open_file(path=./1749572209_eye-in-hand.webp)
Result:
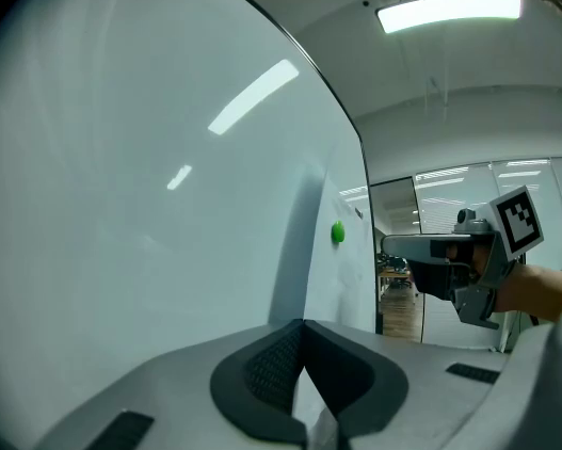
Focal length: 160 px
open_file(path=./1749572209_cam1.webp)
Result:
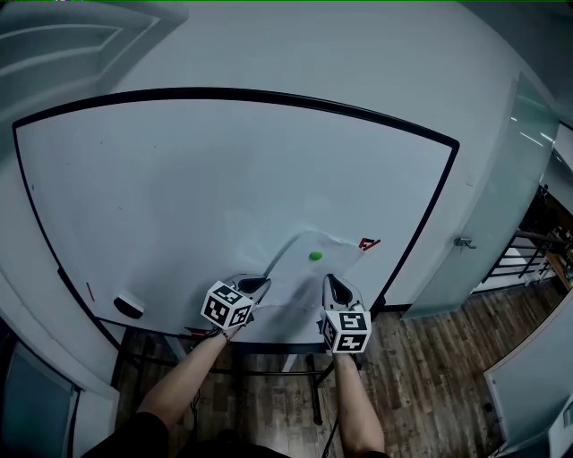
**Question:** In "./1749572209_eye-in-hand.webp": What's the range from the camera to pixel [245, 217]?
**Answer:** 10.6 centimeters

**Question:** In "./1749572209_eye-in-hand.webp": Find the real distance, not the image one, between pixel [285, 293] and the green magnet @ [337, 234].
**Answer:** 11.0 centimeters

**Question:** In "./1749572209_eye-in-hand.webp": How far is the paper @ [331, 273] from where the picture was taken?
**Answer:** 18.2 centimeters

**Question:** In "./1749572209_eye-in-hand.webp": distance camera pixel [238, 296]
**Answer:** 9.2 centimeters

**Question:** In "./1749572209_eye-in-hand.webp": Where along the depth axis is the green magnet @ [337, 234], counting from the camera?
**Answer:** 19.5 centimeters

